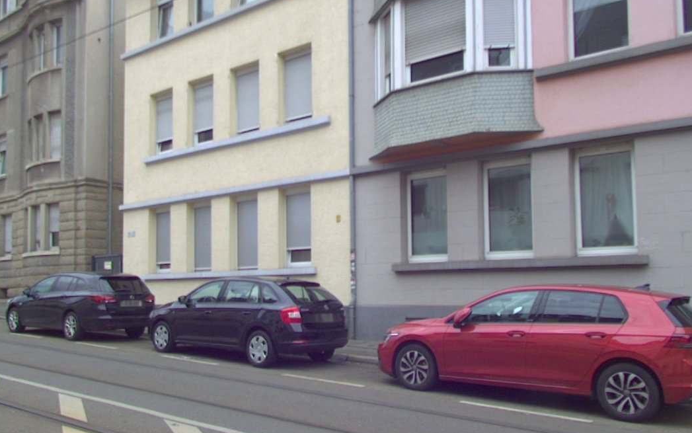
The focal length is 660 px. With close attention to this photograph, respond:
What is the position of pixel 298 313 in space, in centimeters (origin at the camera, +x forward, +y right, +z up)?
(1036, -76, -148)

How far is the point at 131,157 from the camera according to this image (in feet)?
63.5

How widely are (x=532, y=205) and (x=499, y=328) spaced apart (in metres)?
5.04

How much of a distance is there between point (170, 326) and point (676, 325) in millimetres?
8350

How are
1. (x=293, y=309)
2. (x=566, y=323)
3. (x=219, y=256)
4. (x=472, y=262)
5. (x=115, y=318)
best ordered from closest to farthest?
(x=566, y=323)
(x=293, y=309)
(x=472, y=262)
(x=115, y=318)
(x=219, y=256)

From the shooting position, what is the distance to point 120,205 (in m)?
19.3

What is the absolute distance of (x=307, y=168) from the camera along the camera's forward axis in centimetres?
1523

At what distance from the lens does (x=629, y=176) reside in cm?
1173

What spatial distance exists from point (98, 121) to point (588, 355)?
19259 mm

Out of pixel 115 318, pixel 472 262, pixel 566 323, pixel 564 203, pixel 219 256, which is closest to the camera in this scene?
pixel 566 323

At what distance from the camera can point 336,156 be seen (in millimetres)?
14742

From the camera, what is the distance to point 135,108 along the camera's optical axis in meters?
19.4

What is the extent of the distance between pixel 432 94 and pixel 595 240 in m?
3.89

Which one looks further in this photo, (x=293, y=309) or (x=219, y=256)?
(x=219, y=256)

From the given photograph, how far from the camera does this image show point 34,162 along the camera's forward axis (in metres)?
22.9

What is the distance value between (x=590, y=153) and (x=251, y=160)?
25.9 ft

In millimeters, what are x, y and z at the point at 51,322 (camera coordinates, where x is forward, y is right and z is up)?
(14002, -6481, -2275)

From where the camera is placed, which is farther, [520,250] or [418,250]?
[418,250]

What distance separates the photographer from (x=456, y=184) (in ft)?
42.5

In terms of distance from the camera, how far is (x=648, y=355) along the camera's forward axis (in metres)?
7.26

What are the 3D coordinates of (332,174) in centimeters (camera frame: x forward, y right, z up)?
(1465, -31, 91)

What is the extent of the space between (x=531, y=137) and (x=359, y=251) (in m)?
4.24

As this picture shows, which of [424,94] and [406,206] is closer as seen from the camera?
[424,94]
